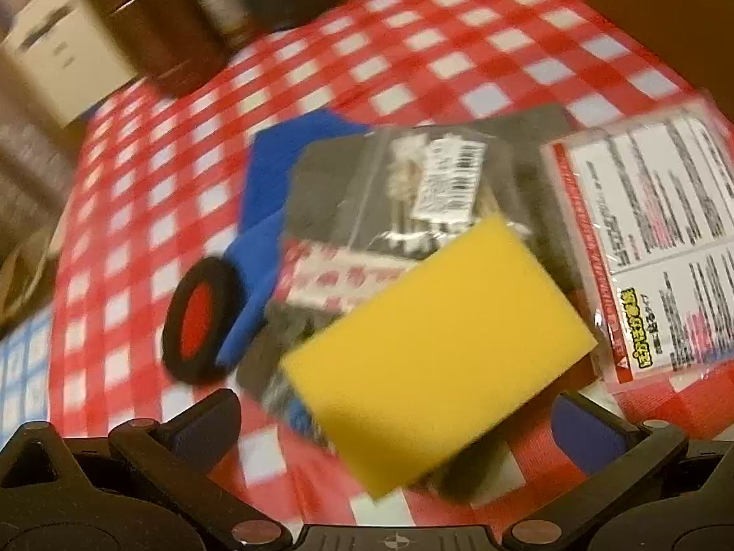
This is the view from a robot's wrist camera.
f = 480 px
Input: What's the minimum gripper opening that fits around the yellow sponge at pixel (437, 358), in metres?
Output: 0.067
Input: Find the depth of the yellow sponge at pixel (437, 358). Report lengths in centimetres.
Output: 17.8
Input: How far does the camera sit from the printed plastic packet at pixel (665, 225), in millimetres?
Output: 207
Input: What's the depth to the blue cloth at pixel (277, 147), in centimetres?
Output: 32.3
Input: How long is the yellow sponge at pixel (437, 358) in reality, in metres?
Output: 0.107
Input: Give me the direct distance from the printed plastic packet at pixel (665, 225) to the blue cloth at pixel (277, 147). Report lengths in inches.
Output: 10.0
